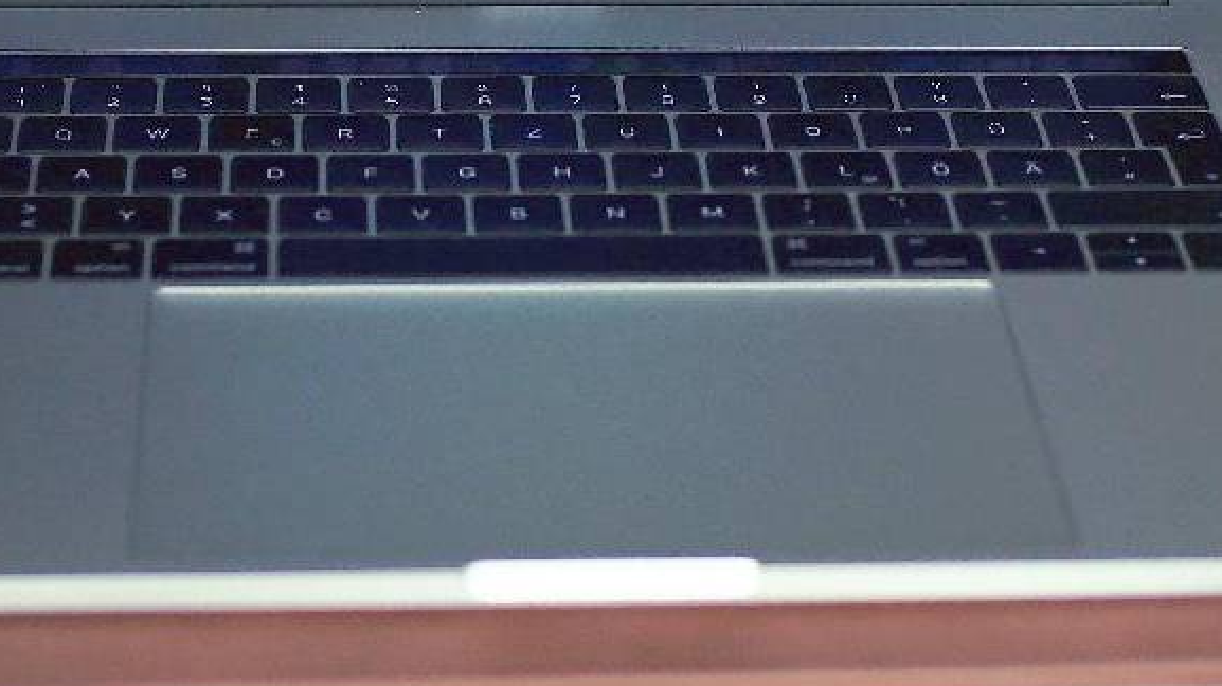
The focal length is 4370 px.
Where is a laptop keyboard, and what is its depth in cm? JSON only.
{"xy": [553, 166], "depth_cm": 86.7}
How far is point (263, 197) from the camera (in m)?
0.856
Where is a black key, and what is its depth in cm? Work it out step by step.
Position in the image: (526, 259)
Edges: (282, 259), (761, 255)
Size in the image = √((761 - 282)² + (259 - 255)²) = 479 px
True size ≈ 9.2 cm
Distance = focal length × true size / size in the image = 4370 × 9.2 / 479 = 83.9 cm
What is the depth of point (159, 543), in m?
0.769
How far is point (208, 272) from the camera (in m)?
0.835
